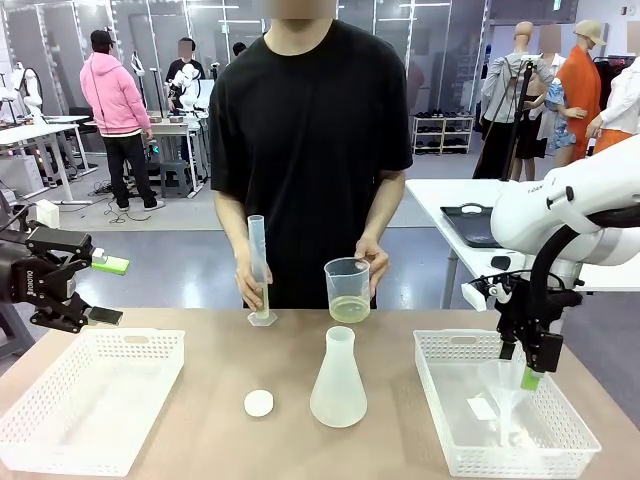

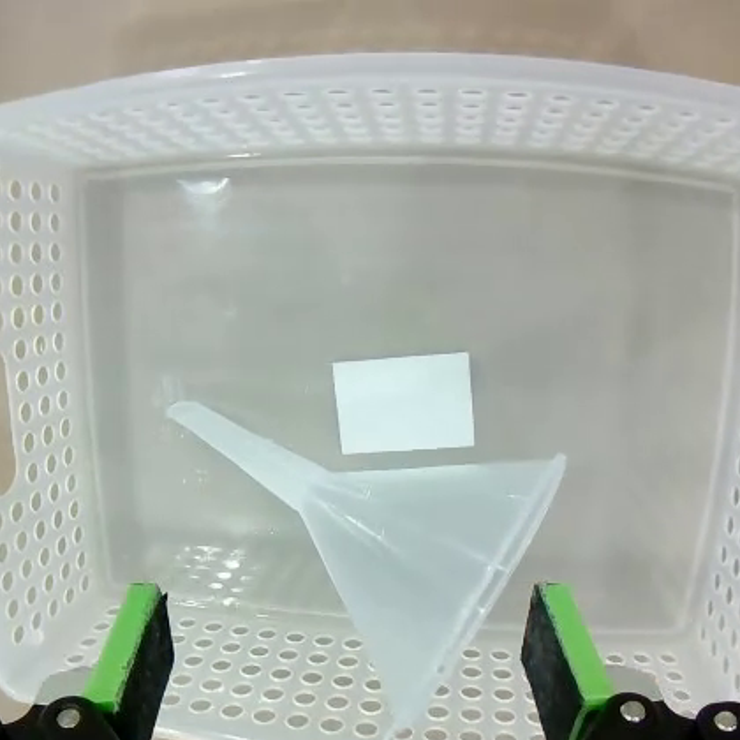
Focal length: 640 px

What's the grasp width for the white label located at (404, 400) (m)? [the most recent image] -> 0.035 m
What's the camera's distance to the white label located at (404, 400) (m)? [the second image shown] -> 0.236 m
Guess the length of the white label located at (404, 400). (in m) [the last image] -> 0.051 m
